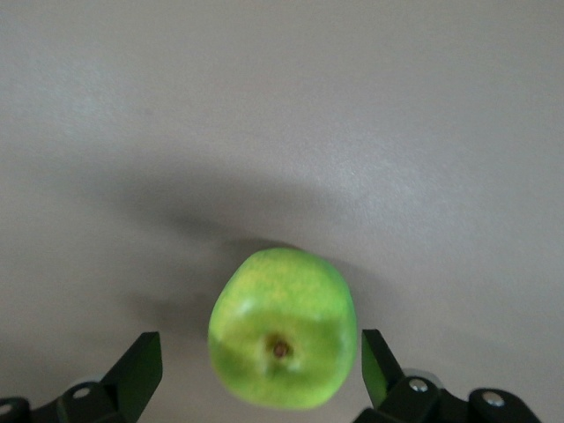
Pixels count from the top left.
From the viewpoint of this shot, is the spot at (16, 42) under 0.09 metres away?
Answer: Nope.
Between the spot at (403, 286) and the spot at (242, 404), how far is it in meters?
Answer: 0.132 metres.
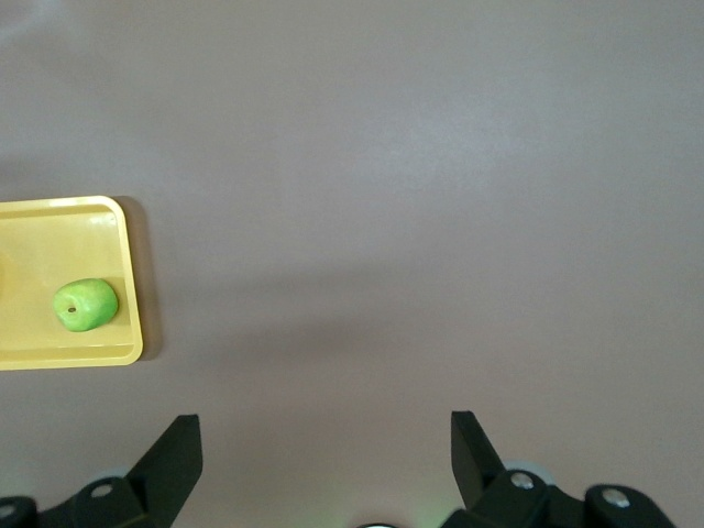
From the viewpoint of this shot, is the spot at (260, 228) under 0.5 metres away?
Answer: Nope.
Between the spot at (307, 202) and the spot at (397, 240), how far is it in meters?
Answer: 0.144 metres.
